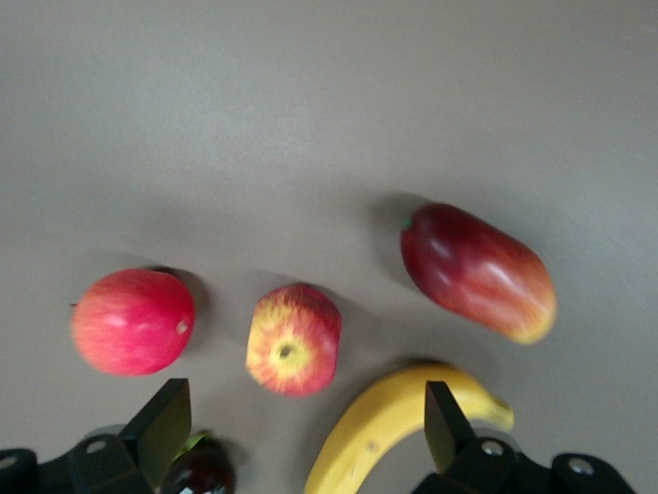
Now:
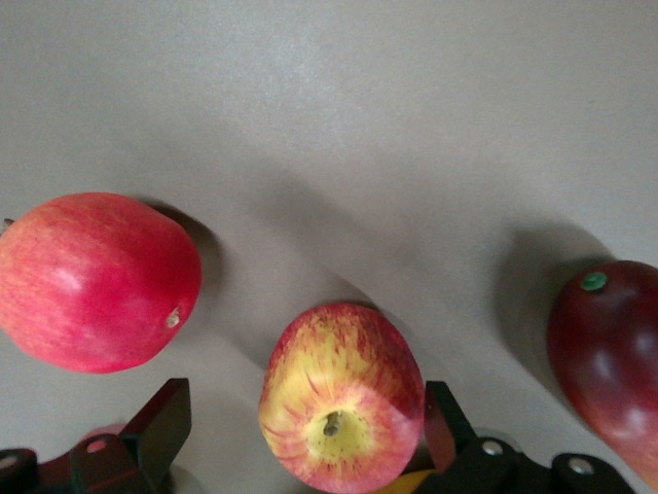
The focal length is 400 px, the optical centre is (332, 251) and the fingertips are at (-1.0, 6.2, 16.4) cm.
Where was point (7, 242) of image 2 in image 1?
[79, 310]
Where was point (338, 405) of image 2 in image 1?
[281, 338]
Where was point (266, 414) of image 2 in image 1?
[246, 360]
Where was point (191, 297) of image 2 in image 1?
[191, 313]
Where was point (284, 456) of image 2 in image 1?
[265, 381]
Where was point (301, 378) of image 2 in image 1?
[257, 330]
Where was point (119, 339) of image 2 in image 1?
[154, 346]
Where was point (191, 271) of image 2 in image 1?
[185, 298]
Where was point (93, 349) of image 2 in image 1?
[141, 357]
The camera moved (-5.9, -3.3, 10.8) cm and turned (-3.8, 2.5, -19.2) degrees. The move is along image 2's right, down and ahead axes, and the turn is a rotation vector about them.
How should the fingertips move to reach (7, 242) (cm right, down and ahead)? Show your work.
Match in image 1: (79, 310)
Lens distortion: small
Without the rotation = (79, 310) rotated by (3.8, -2.5, 19.2) degrees = (53, 193)
Shift in y = 193 - 242 = -49 px
Pixels from centre = 193 - 251 = -58 px
Depth = (focal length * move down - pixels from centre * move ahead) / shift = (400 * (-3.3) - (-58) * 10.8) / (-49) = (-1320 - (-626.4)) / (-49) = -693.6 / (-49) = 14.2 cm
Right of the camera: about -11.7 cm
Down from the camera: about -0.3 cm
Offset = (right, down, depth) - fingertips = (-11.7, -0.3, 14.2) - (-1.0, 6.2, 16.4) = (-10.7, -6.5, -2.2) cm
Is that point where the fingertips would close? no
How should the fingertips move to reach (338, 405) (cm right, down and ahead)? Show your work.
Match in image 1: (281, 338)
Lens distortion: small
Without the rotation = (281, 338) rotated by (3.8, -2.5, 19.2) degrees = (243, 287)
Shift in y = 287 - 405 = -118 px
Pixels from centre = 287 - 251 = 36 px
Depth = (focal length * move down - pixels from centre * move ahead) / shift = (400 * (-3.3) - 36 * 10.8) / (-118) = (-1320 - 388.8) / (-118) = -1708.8 / (-118) = 14.5 cm
Right of the camera = (x - centre x) * depth / focal length = (338 - 332) * 14.5 / 400 = 0.2 cm
Down from the camera = (y - centre y) * depth / focal length = (405 - 251) * 14.5 / 400 = 5.6 cm
Offset = (right, down, depth) - fingertips = (0.2, 5.6, 14.5) - (-1.0, 6.2, 16.4) = (1.2, -0.6, -1.9) cm
Is that point where the fingertips would close? yes
